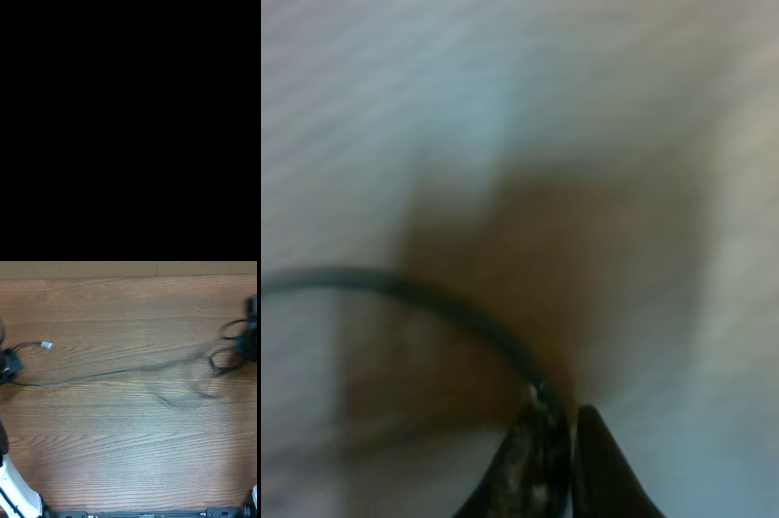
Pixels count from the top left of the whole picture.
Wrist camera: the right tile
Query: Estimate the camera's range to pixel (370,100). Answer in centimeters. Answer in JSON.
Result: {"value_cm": 9.3}
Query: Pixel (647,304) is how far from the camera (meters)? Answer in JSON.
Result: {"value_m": 0.097}
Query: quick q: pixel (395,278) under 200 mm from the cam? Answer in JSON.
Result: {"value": true}
